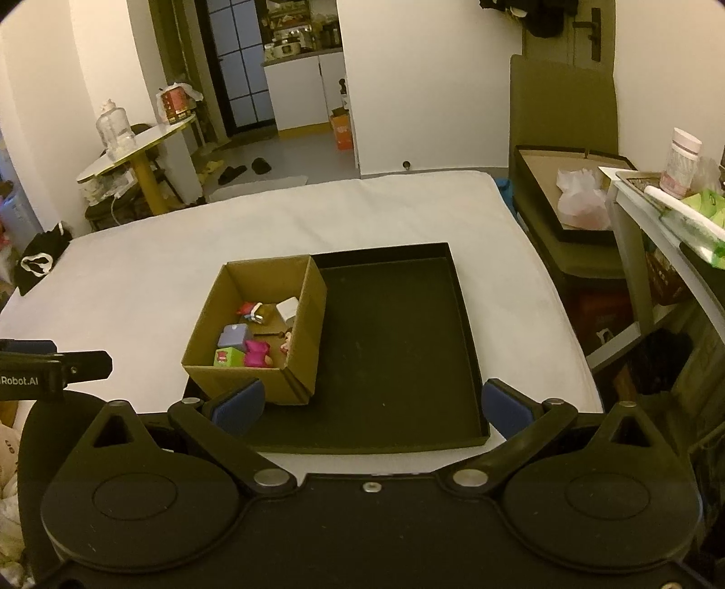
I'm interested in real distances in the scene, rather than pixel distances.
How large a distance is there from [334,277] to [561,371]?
0.387m

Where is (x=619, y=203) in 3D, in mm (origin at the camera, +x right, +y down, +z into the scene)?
(318, -125, 338)

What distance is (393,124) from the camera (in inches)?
60.59

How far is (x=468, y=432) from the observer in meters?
0.365

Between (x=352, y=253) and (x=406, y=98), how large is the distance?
1271mm

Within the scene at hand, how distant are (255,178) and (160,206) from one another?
3.320 ft

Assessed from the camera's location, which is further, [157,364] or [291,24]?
[291,24]

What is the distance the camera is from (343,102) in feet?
7.903

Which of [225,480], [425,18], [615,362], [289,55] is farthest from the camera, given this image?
[289,55]

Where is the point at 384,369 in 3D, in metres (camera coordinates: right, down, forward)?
(0.015, 0.091, 0.441)

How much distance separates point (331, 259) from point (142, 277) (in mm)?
488

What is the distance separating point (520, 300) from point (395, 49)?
1393mm

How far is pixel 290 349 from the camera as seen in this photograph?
0.366 meters

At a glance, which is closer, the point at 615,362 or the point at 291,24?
the point at 615,362

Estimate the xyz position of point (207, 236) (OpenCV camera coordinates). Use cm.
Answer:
(-40.5, -15.8, 75.2)

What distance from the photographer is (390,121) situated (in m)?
1.526

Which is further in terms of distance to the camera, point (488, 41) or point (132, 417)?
point (488, 41)

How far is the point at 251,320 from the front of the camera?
50.3 centimetres

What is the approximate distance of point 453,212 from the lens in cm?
68.8

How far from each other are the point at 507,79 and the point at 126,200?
1961 mm

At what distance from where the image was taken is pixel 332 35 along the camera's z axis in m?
2.153

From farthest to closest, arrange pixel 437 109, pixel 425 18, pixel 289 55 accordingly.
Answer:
pixel 289 55 > pixel 437 109 > pixel 425 18

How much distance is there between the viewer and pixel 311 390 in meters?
0.396
